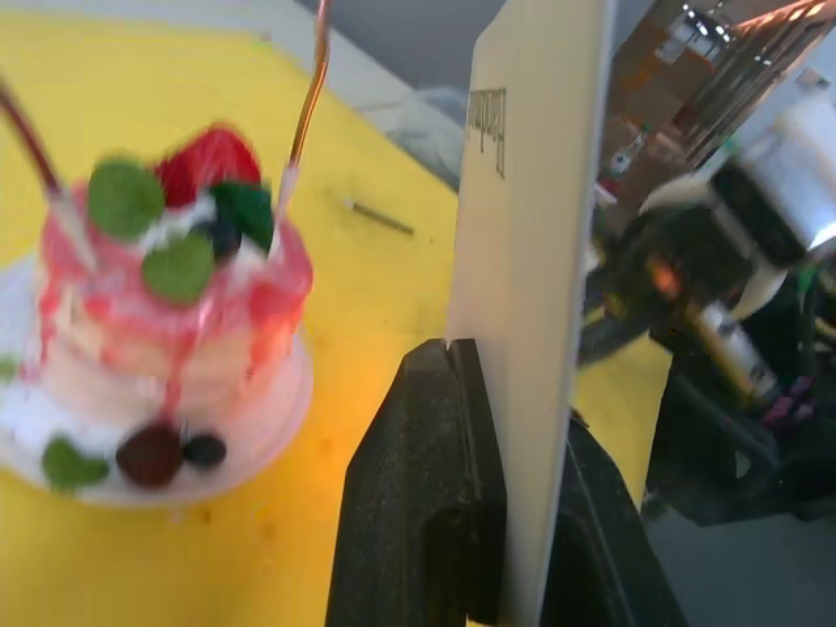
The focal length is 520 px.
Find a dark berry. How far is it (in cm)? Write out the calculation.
Location: (204, 451)
Edges: (192, 439), (217, 464)
Size in pixels = √((217 − 192)² + (464 − 439)²) = 35 px
Real size ≈ 1.2 cm
Depth = focal length × real size ÷ size in pixels = 520 × 1.2 ÷ 35 = 17.8 cm
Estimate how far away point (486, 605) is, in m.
0.06
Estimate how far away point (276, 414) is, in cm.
19.9
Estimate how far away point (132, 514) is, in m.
0.16
